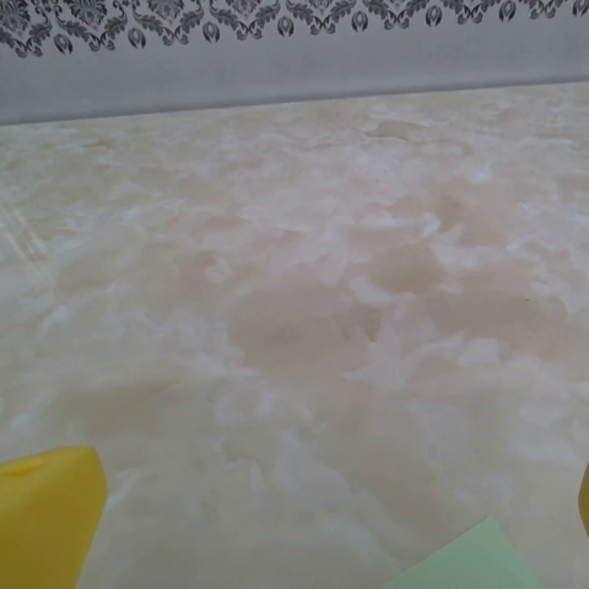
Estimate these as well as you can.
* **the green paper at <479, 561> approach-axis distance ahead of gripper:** 3.5 centimeters.
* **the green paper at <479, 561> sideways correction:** Right: 4.5 centimeters.
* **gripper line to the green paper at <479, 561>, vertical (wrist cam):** Down: 7.5 centimeters.
